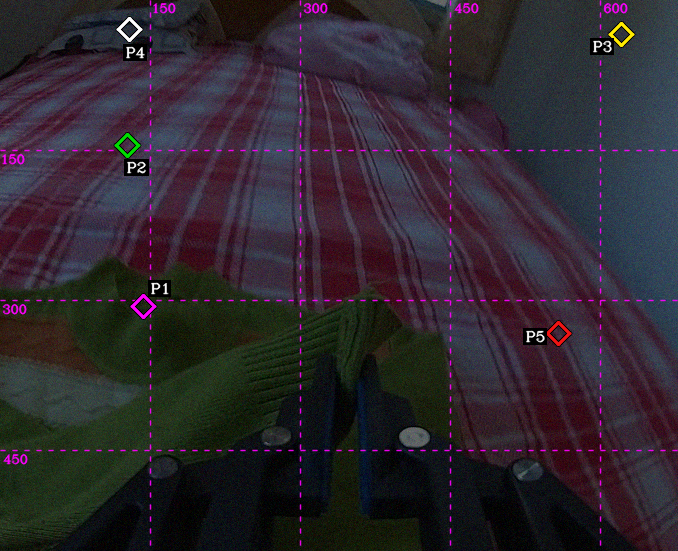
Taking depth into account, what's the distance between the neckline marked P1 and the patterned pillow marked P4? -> around 1238 millimeters
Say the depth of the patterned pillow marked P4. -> around 892 millimeters
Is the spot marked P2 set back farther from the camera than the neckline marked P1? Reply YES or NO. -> YES
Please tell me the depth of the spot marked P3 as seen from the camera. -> around 1058 millimeters
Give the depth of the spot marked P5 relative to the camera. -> around 331 millimeters
